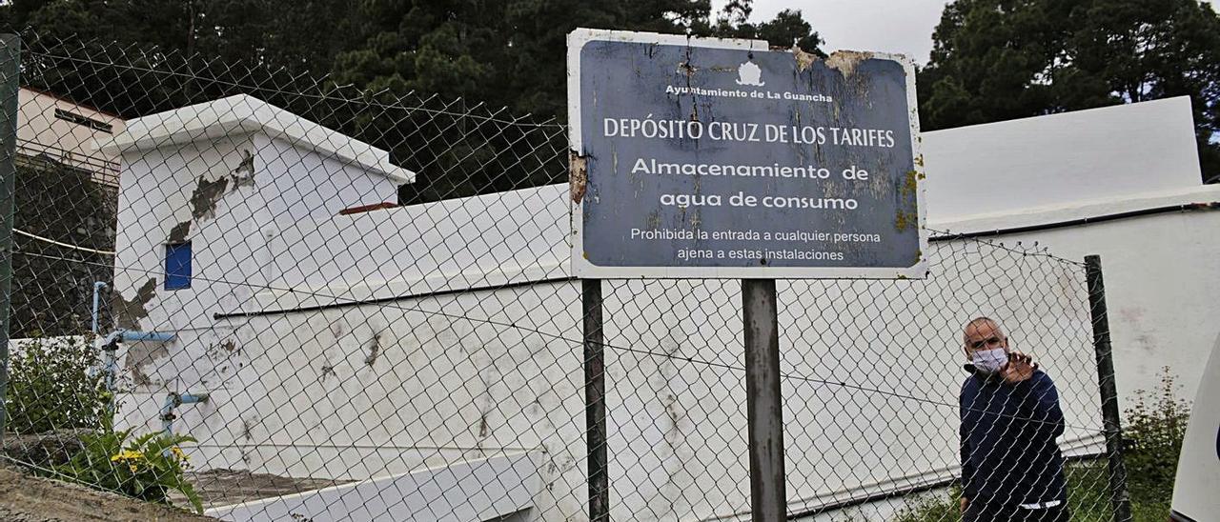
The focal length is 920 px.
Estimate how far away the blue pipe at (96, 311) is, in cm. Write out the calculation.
Edge pixels: (101, 281), (91, 332)
Actual size ≈ 34.2 cm
Apparent size = sqrt((101 - 91)^2 + (332 - 281)^2) = 52 px
Depth = focal length * actual size / apparent size = 920 * 34.2 / 52 = 605.1 cm
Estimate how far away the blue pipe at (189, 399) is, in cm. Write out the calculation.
Edge pixels: (163, 433), (207, 393)
Actual size ≈ 35.8 cm
Apparent size = sqrt((207 - 163)^2 + (433 - 393)^2) = 59 px
Depth = focal length * actual size / apparent size = 920 * 35.8 / 59 = 558.2 cm
